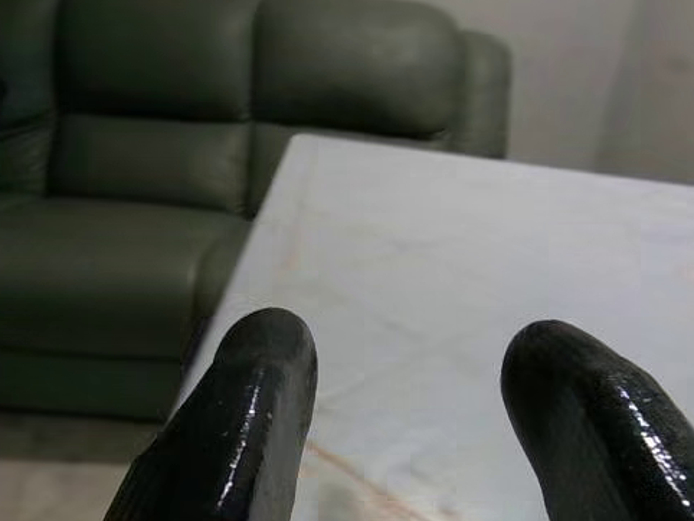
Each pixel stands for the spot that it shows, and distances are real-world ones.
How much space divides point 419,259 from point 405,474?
23.8 cm

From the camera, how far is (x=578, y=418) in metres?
0.073

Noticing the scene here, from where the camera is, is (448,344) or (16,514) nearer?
(448,344)

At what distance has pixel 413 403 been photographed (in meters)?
0.287

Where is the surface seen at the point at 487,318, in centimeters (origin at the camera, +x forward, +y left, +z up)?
(37.9, -9.3, -3.9)

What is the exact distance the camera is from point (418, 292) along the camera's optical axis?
0.403m

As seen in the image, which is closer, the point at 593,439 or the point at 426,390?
the point at 593,439

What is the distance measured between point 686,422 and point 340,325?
28.9cm

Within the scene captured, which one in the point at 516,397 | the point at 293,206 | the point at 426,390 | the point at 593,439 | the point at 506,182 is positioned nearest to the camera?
the point at 593,439

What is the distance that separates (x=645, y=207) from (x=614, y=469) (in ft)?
2.734

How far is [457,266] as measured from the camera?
1.490 ft

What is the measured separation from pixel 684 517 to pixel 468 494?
193 millimetres

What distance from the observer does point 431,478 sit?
0.240 metres

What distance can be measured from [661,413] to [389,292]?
33.3 centimetres

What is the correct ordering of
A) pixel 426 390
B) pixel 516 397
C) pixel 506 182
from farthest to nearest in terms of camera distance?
1. pixel 506 182
2. pixel 426 390
3. pixel 516 397

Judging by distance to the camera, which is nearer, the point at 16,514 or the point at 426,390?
the point at 426,390

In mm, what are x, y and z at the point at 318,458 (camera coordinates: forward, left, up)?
(245, 12, -85)

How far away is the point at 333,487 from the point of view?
9.07 inches

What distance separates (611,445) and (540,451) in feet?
0.075

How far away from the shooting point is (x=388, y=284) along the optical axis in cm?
41.4

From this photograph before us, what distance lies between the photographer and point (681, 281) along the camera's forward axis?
1.569ft

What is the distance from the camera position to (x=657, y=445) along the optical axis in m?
0.062

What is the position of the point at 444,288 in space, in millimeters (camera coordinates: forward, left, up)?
(415, -70, -20)
